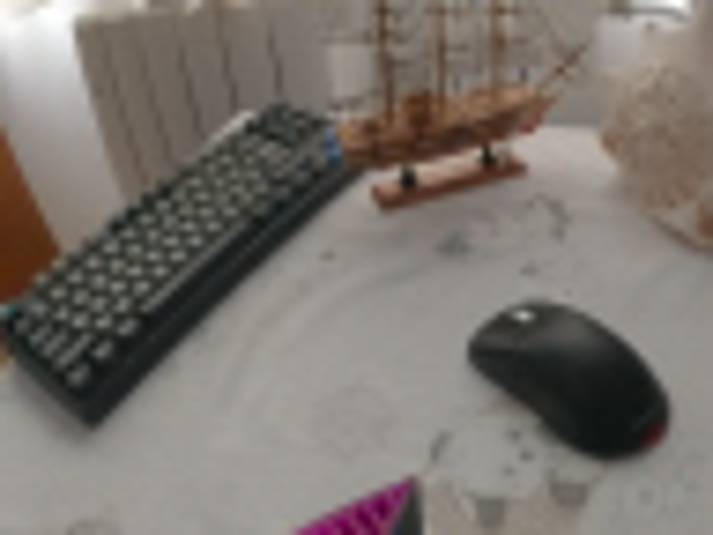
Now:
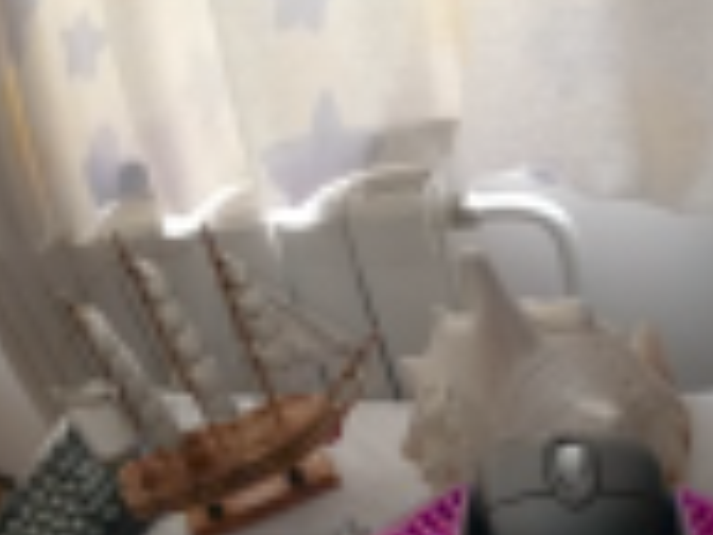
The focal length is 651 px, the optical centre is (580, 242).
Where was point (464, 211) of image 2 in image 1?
[623, 1]
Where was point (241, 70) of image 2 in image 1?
out of view
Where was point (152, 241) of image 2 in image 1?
out of view
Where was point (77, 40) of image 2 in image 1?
out of view
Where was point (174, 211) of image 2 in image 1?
out of view
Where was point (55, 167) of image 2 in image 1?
out of view
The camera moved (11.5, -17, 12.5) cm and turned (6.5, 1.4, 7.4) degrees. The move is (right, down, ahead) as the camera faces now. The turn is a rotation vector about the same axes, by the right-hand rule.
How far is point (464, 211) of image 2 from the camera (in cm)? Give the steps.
Same point in image 1: (623, 1)
Lens distortion: too large to triangulate
Depth ≈ 64.0 cm
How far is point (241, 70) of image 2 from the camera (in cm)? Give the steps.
Same point in image 1: out of view, so can't triangulate
Depth ≈ 52.1 cm
